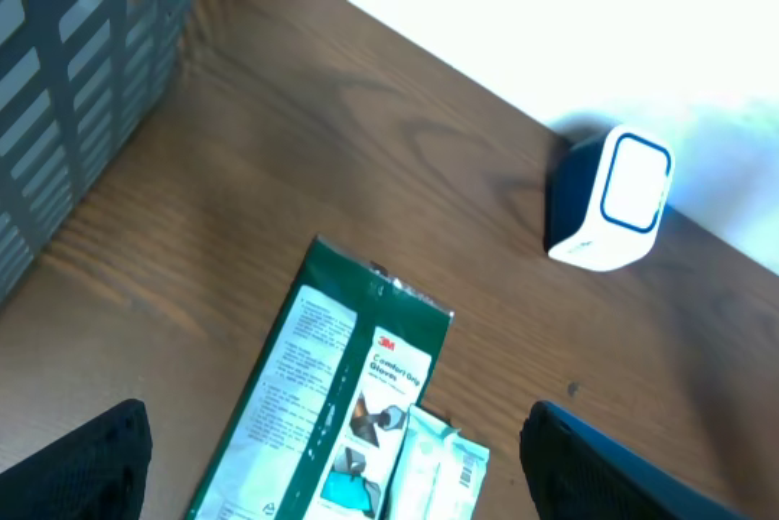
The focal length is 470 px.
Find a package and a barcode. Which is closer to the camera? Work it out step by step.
Package: at (307, 449), depth ≈ 33.6 cm
Barcode: at (468, 460), depth ≈ 37.7 cm
Comparison: 33.6 < 37.7
Answer: package
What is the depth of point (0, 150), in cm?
15.0
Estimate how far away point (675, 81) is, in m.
0.429
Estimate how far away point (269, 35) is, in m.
0.425
